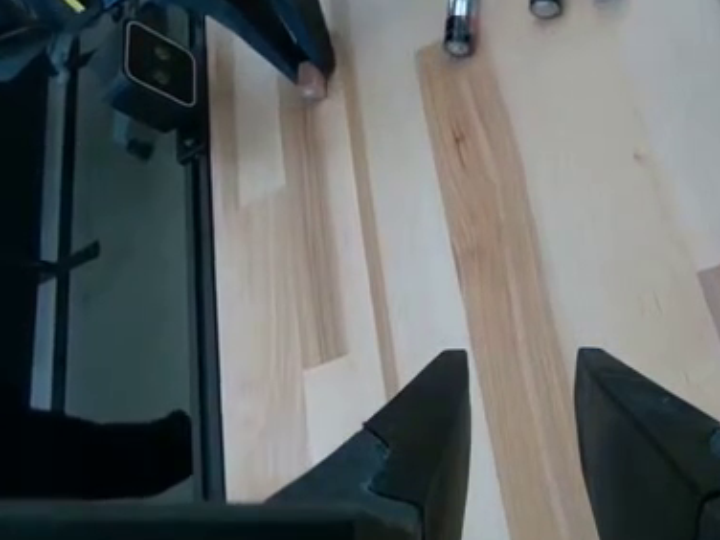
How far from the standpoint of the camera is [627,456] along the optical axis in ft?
0.248

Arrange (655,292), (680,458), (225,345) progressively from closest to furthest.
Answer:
(680,458)
(655,292)
(225,345)

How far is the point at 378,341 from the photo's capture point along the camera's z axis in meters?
0.275

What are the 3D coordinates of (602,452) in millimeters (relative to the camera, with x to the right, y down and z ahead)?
(35, 26, 85)

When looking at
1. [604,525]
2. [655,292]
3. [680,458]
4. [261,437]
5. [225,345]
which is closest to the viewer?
[680,458]

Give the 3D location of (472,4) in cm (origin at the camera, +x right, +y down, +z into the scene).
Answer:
(5.3, -12.6, 29.0)

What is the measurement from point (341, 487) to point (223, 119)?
35.2 cm

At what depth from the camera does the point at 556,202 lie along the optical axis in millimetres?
239

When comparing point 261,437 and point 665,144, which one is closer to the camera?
point 665,144

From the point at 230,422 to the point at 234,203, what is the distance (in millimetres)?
119

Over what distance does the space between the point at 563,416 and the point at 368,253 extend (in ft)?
0.388

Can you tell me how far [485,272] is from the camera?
25.0 centimetres

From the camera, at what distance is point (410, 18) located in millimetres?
315

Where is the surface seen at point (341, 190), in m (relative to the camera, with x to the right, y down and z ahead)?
(-0.008, -0.039, 0.312)

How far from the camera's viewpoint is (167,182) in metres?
0.407

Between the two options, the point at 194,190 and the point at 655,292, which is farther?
the point at 194,190

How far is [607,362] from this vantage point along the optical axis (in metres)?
0.096

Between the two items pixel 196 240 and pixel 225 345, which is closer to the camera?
pixel 225 345

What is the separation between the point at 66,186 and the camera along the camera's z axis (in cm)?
205.7

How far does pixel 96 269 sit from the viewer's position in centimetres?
177.9

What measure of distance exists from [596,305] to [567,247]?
1.02 inches

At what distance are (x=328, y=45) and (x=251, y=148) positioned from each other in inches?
2.86

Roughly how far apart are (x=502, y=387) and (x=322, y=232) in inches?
4.90
